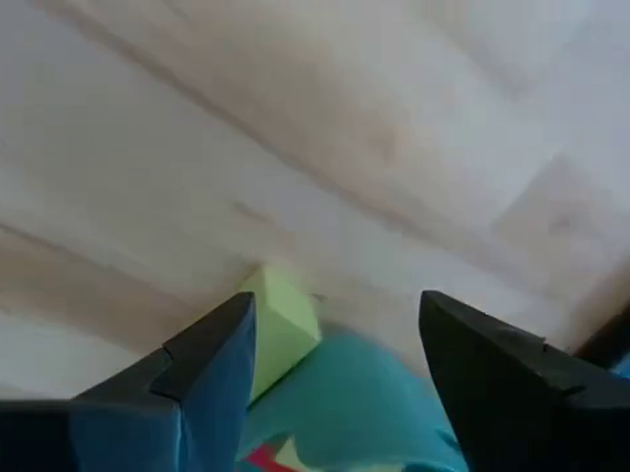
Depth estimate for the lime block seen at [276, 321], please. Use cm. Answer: 16.2 cm
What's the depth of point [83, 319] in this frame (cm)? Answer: 17.9 cm
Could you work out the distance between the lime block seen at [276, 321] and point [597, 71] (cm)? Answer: 16.1 cm
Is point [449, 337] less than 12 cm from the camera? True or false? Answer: true
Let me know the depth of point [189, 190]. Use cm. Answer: 16.2 cm
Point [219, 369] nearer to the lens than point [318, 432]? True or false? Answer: true
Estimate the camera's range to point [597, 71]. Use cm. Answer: 17.1 cm
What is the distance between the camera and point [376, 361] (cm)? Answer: 18.1 cm
